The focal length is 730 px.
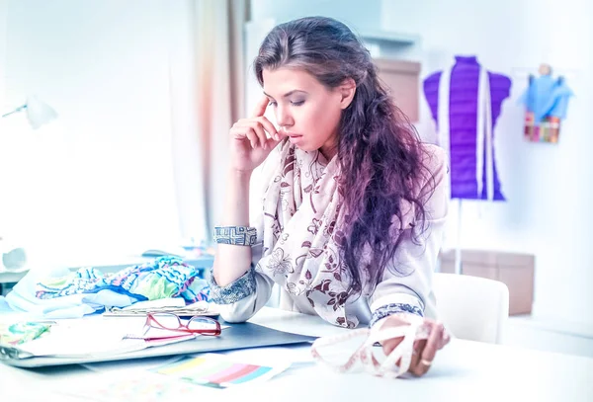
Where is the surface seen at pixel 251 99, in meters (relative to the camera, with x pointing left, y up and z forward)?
(0.20, 0.46, 3.32)

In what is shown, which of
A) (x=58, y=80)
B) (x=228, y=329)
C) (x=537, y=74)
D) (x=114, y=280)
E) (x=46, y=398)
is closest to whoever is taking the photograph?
(x=46, y=398)

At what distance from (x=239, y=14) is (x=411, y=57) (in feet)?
3.07

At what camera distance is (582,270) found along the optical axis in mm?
3131

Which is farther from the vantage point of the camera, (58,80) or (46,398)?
(58,80)

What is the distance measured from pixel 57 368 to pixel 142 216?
1.95 metres

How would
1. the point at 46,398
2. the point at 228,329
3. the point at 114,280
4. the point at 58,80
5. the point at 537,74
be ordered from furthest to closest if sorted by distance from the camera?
the point at 537,74, the point at 58,80, the point at 114,280, the point at 228,329, the point at 46,398

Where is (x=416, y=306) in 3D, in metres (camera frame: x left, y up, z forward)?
(-0.19, -0.17, 1.18)

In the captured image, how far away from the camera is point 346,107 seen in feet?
4.54

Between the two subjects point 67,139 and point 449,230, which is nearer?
point 67,139

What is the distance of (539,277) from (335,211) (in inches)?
86.5

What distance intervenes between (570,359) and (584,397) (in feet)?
0.65

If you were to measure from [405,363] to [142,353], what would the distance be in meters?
0.38

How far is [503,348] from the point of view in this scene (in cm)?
119

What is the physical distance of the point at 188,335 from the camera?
1175mm

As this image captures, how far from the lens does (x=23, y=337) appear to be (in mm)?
1110

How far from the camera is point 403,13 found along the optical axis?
12.6 ft

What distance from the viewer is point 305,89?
130cm

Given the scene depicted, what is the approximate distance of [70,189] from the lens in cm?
268

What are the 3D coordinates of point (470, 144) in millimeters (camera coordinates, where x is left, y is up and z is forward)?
(-761, 246, 3178)

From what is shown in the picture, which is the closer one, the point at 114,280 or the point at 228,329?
the point at 228,329

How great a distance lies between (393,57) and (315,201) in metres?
2.55

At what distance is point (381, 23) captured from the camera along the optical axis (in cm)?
392
